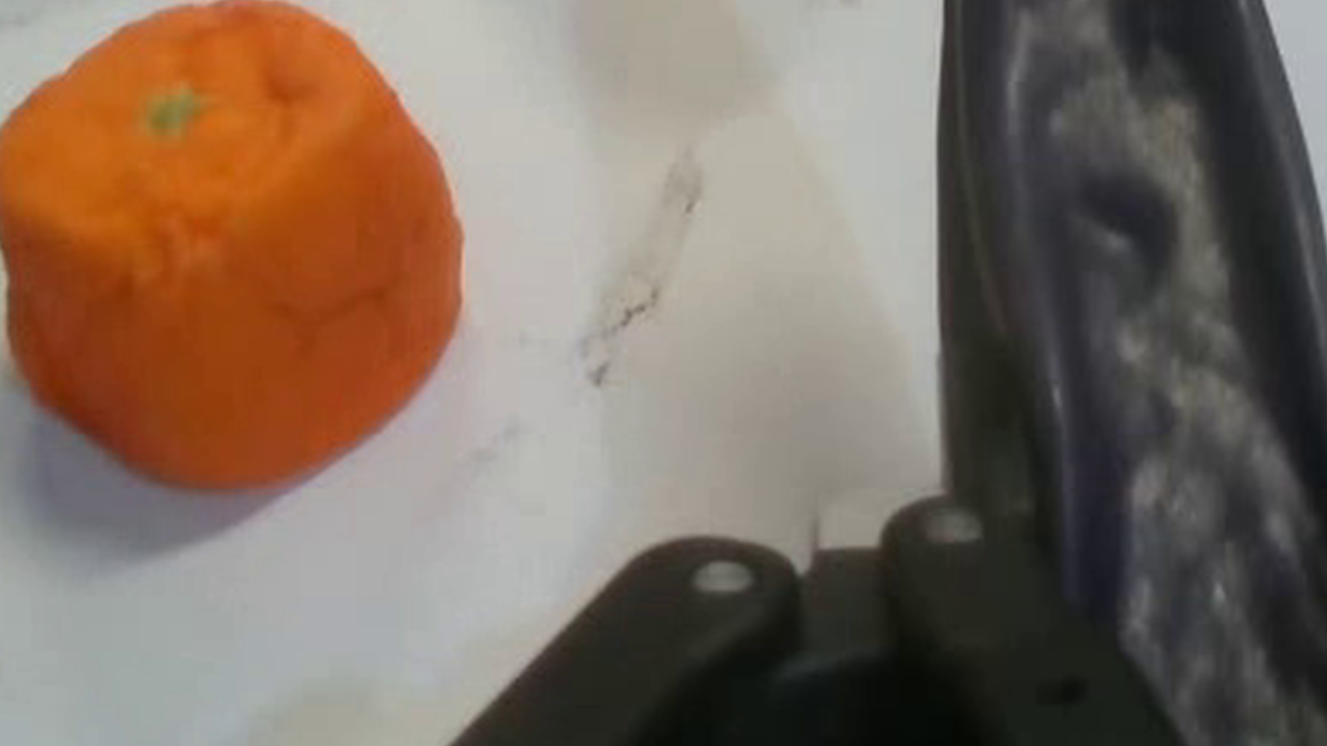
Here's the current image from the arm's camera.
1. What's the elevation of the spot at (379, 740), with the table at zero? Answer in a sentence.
It's 0 millimetres up.
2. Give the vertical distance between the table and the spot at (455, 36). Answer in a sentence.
Its height is 0 millimetres.
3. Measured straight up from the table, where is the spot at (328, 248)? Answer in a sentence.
It's 35 millimetres up.
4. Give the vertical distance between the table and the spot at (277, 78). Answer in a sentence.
Its height is 47 millimetres.
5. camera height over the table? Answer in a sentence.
The camera is at 250 millimetres.
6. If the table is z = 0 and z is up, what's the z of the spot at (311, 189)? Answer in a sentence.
Its height is 43 millimetres.
